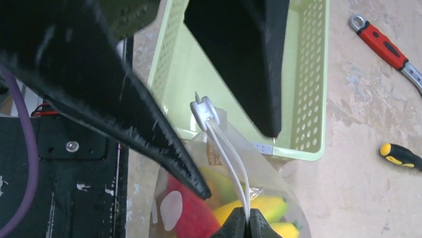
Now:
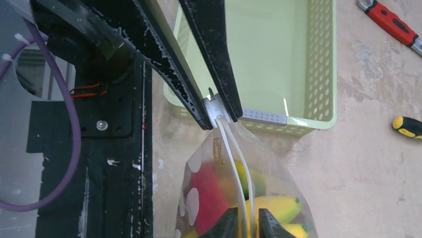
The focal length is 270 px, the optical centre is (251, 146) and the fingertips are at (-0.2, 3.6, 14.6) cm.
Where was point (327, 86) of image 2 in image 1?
[316, 113]
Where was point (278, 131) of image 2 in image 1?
[264, 157]
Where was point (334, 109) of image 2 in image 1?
[323, 137]
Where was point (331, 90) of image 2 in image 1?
[320, 117]
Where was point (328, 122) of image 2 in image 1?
[316, 153]
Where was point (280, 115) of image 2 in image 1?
[266, 146]
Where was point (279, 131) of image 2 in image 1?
[264, 157]
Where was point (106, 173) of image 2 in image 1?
[75, 198]
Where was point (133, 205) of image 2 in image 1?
[104, 234]
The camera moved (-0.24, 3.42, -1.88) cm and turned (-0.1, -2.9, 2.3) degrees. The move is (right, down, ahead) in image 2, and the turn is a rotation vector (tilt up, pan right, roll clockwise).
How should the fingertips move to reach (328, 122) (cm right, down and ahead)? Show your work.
In image 1: (316, 153)
Lens distortion: small
With the camera's turn undone = (316, 153) rotated by (0.1, 2.9, -2.3) degrees = (331, 150)
Shift in y = 150 - 122 = 28 px
Pixels from centre = 150 - 146 = 4 px
Depth = (focal length * move down - pixels from centre * move ahead) / shift = (270 * 3.42 - 4 * (-1.88)) / 28 = (923.4 - (-7.52)) / 28 = 930.92 / 28 = 33.2 cm
Right of the camera = (x - centre x) * depth / focal length = (328 - 251) * 33.2 / 270 = 9.5 cm
Down from the camera = (y - centre y) * depth / focal length = (122 - 146) * 33.2 / 270 = -3.0 cm
Offset = (right, down, depth) - fingertips = (9.5, -3.0, 33.2) - (-0.2, 3.6, 14.6) = (9.7, -6.6, 18.6) cm
Would closing now pinch that exact spot? no
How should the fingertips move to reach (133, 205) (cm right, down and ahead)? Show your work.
In image 1: (104, 234)
Lens distortion: small
With the camera's turn undone = (104, 234) rotated by (0.1, 2.9, -2.3) degrees = (125, 237)
Shift in y = 237 - 205 = 32 px
Pixels from centre = 237 - 146 = 91 px
Depth = (focal length * move down - pixels from centre * move ahead) / shift = (270 * 3.42 - 91 * (-1.88)) / 32 = (923.4 - (-171.08)) / 32 = 1094.48 / 32 = 34.2 cm
Right of the camera = (x - centre x) * depth / focal length = (133 - 251) * 34.2 / 270 = -14.9 cm
Down from the camera = (y - centre y) * depth / focal length = (205 - 146) * 34.2 / 270 = 7.5 cm
Offset = (right, down, depth) - fingertips = (-14.9, 7.5, 34.2) - (-0.2, 3.6, 14.6) = (-14.7, 3.9, 19.6) cm
Would closing now pinch that exact spot? no
